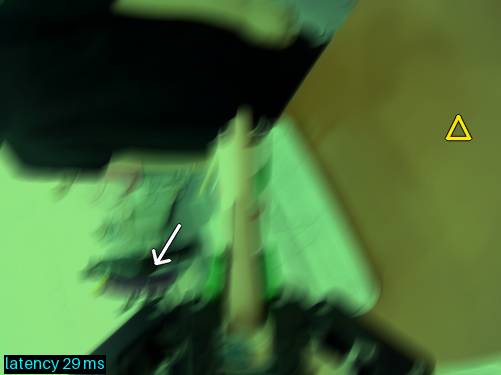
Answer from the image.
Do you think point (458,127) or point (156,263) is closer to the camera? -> point (458,127)
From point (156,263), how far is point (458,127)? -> 435.2 centimetres
